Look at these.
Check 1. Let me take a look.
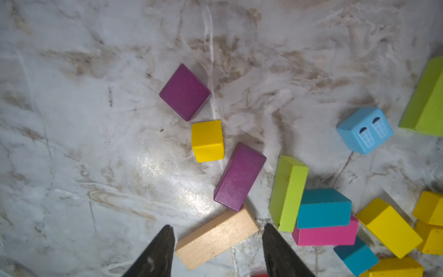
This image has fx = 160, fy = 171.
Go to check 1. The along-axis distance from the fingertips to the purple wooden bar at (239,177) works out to 6 cm.
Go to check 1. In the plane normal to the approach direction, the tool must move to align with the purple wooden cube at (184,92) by 3 cm to the left and 7 cm up.
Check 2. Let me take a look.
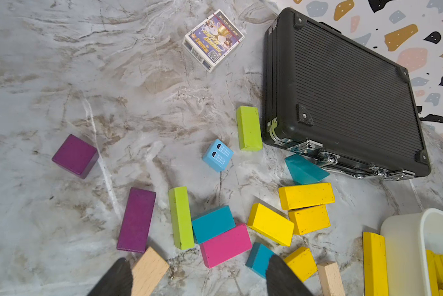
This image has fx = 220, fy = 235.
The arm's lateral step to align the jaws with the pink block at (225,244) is 3 cm to the right.
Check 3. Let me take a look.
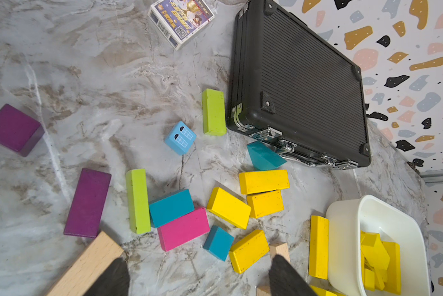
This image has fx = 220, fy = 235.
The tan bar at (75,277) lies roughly 16 cm from the fingertips.
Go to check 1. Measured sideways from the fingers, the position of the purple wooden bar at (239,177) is 2 cm to the right.
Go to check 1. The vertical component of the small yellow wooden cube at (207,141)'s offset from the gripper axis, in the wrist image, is 3 cm up.
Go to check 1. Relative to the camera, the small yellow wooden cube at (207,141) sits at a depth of 14 cm.
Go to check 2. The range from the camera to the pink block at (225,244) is 25 cm.
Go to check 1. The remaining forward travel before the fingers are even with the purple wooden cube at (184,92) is 6 cm.
